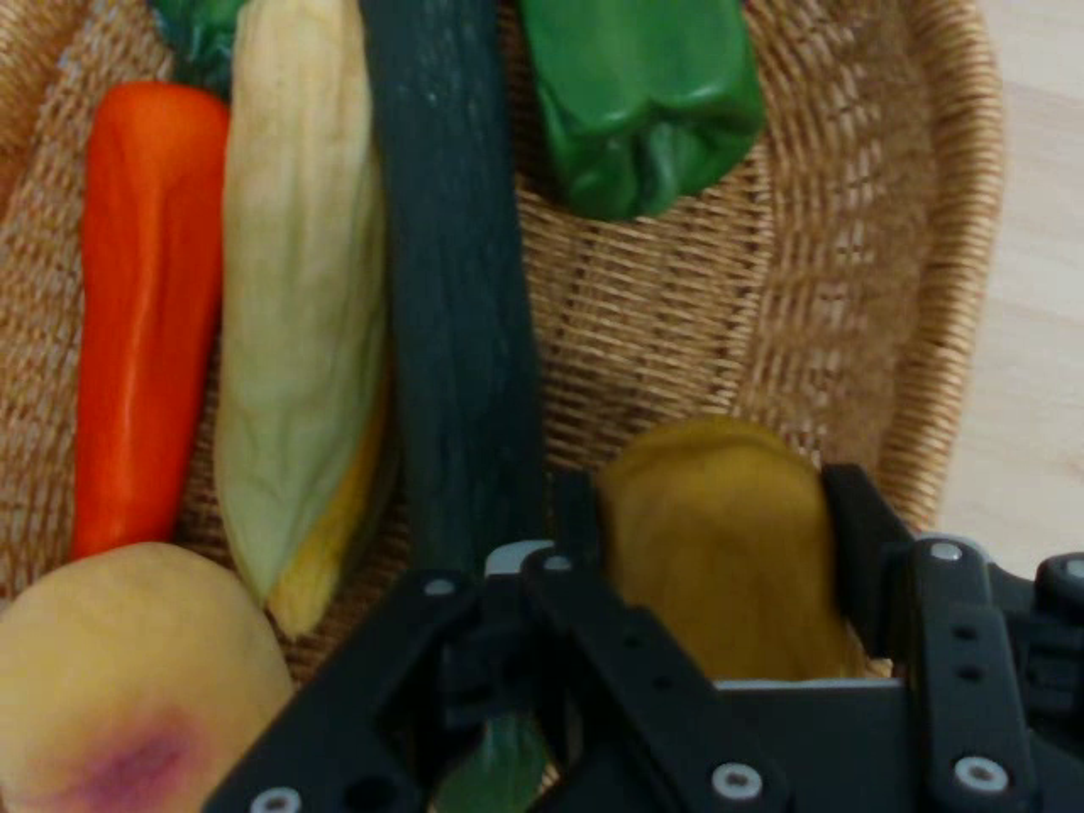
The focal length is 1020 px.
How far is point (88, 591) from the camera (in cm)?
23.6
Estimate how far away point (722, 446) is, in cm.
18.7
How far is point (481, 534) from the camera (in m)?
0.262
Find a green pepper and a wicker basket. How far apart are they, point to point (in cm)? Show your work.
Green pepper: at (649, 85), depth ≈ 27.6 cm
Wicker basket: at (803, 300), depth ≈ 31.0 cm
Difference in the image plane ≈ 7.4 cm
Depth difference = 31.0 - 27.6 = 3.4 cm
Straight-line distance = sqrt(difference in the image plane^2 + depth difference^2) = sqrt(7.4^2 + 3.4^2) = 8.1 cm
